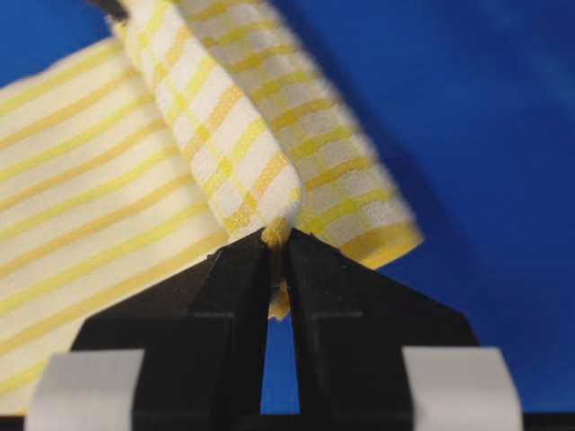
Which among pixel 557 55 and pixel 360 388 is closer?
pixel 360 388

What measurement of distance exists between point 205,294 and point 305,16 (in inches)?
7.40

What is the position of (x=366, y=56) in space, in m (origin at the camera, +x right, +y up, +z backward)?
(0.034, 0.070, -0.244)

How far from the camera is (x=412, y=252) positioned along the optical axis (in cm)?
21.8

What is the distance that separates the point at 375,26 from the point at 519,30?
2.31 inches

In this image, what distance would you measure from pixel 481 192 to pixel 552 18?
8.4 cm

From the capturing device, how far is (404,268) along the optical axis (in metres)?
0.217

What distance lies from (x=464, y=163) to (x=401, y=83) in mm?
43

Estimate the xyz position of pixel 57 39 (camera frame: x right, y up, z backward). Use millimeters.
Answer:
(-103, 84, -266)

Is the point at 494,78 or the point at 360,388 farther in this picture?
the point at 494,78

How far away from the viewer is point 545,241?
0.212 metres

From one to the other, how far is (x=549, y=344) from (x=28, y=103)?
0.227m

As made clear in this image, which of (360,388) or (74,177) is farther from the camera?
(74,177)

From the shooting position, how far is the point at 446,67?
0.238m

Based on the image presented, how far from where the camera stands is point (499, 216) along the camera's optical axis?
0.217 m

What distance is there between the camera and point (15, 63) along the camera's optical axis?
0.864ft

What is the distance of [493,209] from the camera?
0.218 meters

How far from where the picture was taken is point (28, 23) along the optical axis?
0.890ft

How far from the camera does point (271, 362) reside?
0.214m

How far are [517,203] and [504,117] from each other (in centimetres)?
3.6

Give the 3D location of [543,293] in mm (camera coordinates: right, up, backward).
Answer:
(92, -25, -207)
